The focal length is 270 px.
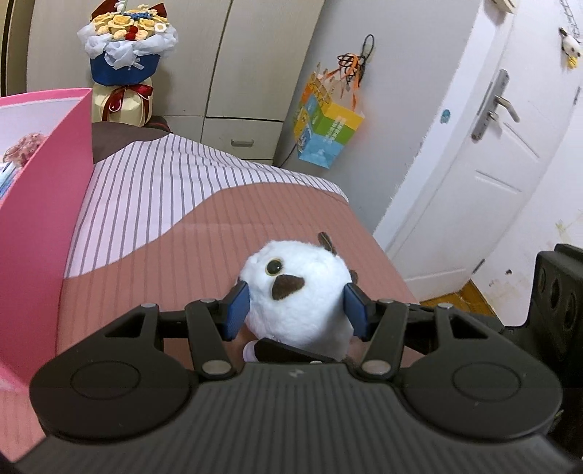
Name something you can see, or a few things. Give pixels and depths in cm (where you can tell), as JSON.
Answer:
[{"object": "white door", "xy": [484, 175], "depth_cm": 69.6}, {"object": "bed cover", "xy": [204, 247], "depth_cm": 24.5}, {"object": "striped sheet", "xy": [153, 190], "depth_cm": 27.6}, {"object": "pink box", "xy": [39, 204]}]

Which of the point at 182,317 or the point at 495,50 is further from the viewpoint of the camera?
the point at 495,50

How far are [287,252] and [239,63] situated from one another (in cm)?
90.5

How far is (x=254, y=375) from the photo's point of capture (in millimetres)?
55

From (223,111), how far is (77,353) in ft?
3.309

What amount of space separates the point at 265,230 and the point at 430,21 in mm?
637

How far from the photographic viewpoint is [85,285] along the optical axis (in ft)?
0.546

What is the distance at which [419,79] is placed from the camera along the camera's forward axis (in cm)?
52.6

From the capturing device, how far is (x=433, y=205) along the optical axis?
70.2cm

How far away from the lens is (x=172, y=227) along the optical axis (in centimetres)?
24.9

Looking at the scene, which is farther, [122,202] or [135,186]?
[135,186]

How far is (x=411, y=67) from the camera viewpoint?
538 millimetres

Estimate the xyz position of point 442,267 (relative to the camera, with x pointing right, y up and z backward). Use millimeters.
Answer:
(628, -180, -1019)

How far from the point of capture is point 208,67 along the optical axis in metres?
0.781

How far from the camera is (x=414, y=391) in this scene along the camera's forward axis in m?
0.047

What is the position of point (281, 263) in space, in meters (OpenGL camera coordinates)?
(-0.007, -0.021, -0.148)

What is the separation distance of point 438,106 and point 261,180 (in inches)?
16.77

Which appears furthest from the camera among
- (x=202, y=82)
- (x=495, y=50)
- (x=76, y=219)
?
(x=202, y=82)
